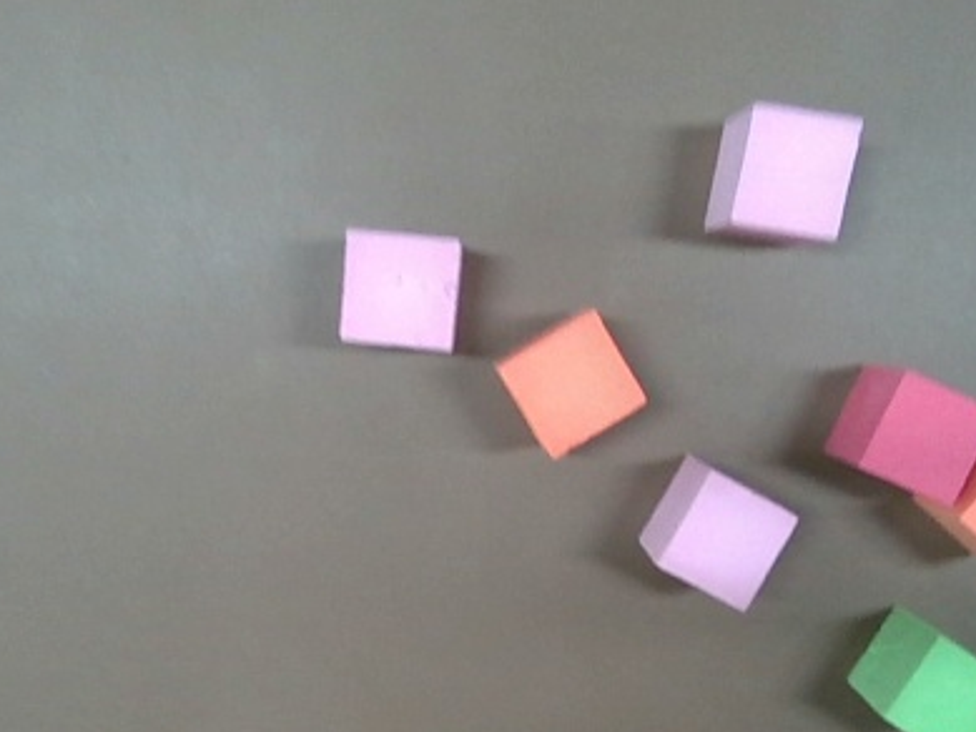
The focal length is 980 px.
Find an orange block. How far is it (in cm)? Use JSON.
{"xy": [573, 387], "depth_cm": 53.9}
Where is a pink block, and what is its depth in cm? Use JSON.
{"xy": [784, 164], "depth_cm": 51.8}
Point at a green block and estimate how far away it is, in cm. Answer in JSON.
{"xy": [919, 678], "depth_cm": 56.8}
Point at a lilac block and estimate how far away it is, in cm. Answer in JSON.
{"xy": [400, 277], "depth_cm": 52.8}
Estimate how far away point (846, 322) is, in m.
0.59
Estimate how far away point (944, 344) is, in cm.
59.4
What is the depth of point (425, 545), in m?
0.62
